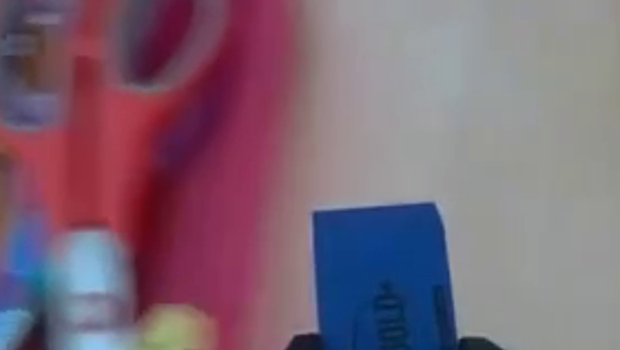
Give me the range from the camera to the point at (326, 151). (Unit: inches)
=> I'd estimate 8.3 in.
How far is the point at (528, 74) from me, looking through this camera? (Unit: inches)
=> Its depth is about 8.1 in.
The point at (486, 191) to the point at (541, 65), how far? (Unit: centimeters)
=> approx 4.1 cm
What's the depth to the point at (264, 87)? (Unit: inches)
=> 8.4 in from the camera.
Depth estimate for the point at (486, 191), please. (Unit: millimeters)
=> Depth: 195 mm.
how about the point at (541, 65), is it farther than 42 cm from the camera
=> Nope.
